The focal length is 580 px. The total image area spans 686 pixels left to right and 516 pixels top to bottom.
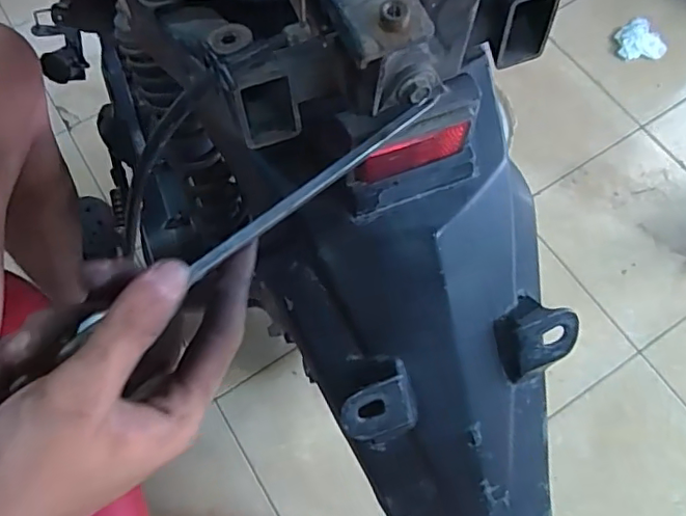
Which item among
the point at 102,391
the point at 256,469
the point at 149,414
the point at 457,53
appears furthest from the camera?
the point at 256,469

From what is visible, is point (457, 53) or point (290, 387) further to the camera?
point (290, 387)

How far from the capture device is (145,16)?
10.04 inches

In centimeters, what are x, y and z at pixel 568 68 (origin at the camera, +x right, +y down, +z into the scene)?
(45.0, -38.0, 116.0)

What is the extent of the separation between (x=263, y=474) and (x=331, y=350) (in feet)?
2.008

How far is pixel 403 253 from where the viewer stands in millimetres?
304

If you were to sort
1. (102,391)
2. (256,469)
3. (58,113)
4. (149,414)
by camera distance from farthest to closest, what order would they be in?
(58,113) > (256,469) > (149,414) > (102,391)

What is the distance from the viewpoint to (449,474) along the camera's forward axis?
1.210ft

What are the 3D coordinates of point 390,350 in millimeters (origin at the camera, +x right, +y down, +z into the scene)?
(26, 51, 325)

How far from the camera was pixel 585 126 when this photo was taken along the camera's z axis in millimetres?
1114

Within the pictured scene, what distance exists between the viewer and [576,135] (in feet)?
3.615

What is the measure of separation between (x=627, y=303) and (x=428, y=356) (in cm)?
78.6

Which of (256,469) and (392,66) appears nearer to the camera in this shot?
(392,66)

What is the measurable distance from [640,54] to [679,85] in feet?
0.319

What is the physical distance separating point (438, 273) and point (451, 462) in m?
0.132

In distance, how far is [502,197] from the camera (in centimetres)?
32.5

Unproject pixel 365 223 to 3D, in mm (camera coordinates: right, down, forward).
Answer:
(12, -18, 299)

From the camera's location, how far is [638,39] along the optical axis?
1.193 metres

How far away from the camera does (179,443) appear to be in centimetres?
23.4

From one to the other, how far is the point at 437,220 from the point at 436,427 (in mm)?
130

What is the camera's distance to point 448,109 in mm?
268

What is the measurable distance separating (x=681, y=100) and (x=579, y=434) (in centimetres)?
68.8

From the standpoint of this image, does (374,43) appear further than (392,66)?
No
